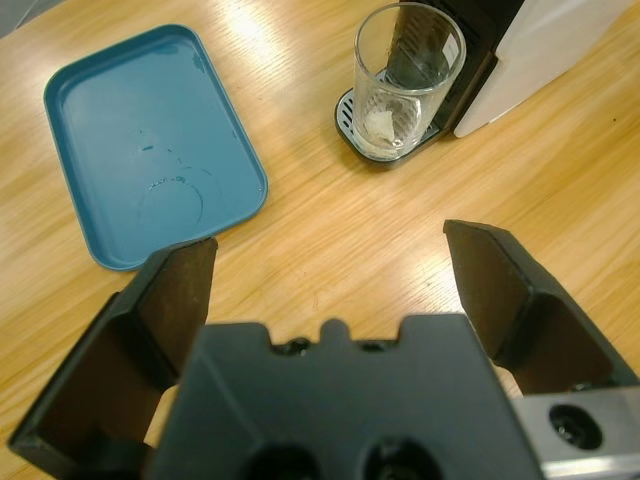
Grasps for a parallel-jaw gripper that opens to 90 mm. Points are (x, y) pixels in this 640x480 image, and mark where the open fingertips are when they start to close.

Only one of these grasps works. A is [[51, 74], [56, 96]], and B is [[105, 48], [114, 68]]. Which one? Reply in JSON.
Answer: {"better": "B", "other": "finger_hits_object"}

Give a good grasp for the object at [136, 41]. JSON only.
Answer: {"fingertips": [[44, 167], [87, 144]]}

